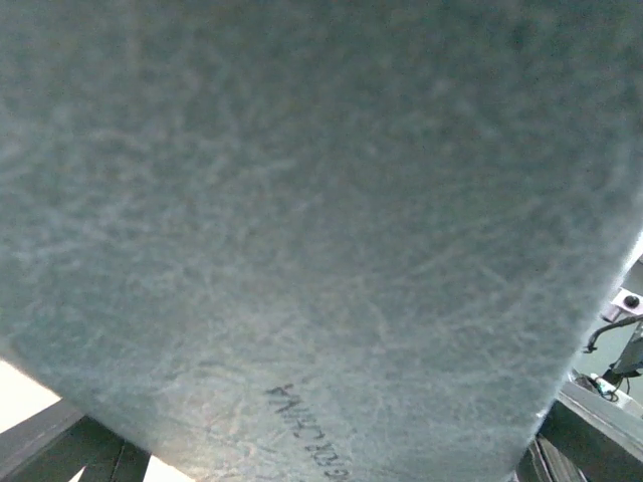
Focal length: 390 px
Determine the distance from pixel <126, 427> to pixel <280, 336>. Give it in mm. That's roughly 38 mm.
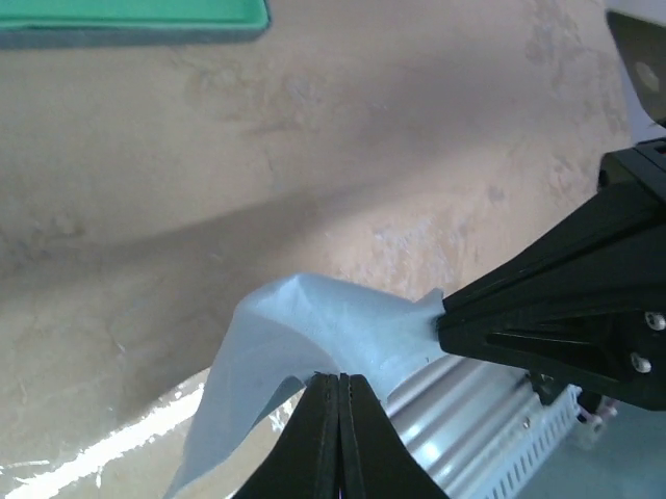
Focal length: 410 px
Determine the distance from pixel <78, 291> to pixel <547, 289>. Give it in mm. That's roughly 184 mm.
